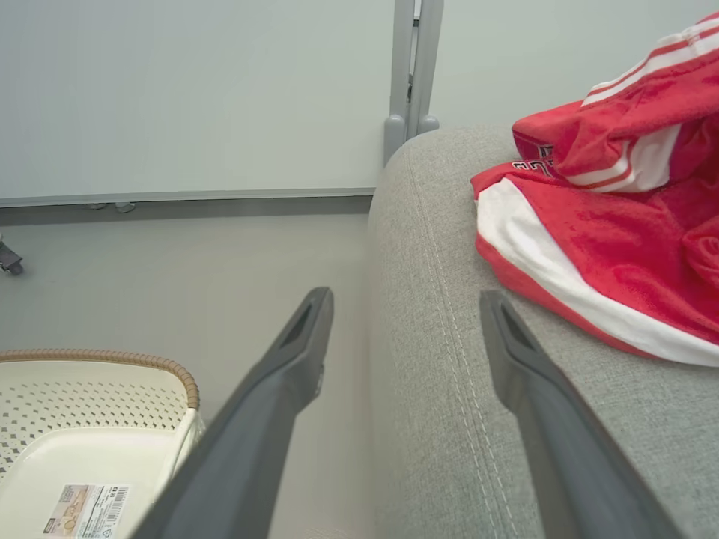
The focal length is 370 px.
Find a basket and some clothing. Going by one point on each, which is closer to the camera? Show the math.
Basket: at (58, 431), depth ≈ 44.9 cm
Clothing: at (681, 180), depth ≈ 20.0 cm
Comparison: 20.0 < 44.9
Closer: clothing
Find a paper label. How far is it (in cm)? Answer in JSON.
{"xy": [88, 507], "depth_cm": 40.7}
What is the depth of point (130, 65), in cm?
58.3
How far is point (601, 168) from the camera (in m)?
0.190
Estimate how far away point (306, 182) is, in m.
0.773
